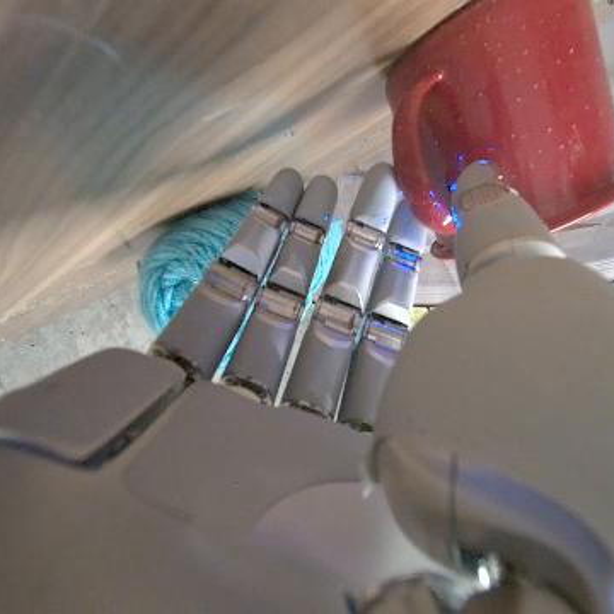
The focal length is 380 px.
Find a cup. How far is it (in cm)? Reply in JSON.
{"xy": [524, 103], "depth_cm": 13.3}
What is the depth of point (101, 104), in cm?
7.6
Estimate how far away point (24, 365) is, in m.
0.462
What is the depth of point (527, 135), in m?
0.136
